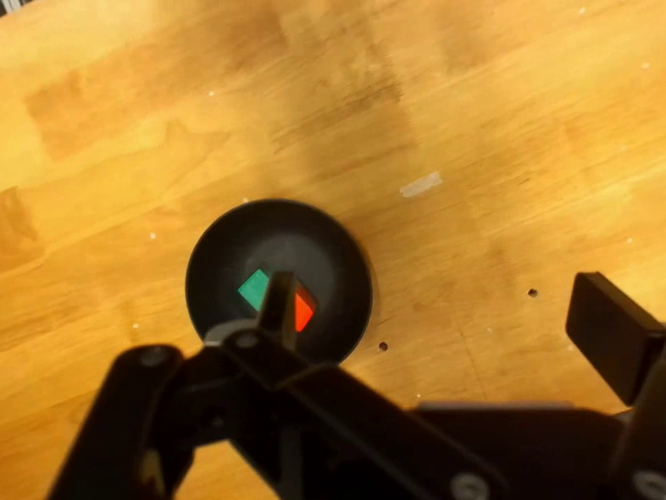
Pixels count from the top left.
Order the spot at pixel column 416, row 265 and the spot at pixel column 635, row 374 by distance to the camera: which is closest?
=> The spot at pixel column 635, row 374, by the look of it.
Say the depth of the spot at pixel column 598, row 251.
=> I'd say 485 mm.
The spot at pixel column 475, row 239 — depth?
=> It's about 495 mm away.
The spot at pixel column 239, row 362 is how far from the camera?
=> It's roughly 106 mm from the lens.
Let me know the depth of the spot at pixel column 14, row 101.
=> 522 mm.
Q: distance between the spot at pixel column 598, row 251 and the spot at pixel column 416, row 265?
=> Around 174 mm, point to point.
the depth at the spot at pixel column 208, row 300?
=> It's roughly 490 mm from the lens.
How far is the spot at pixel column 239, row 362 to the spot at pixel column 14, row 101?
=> ~542 mm
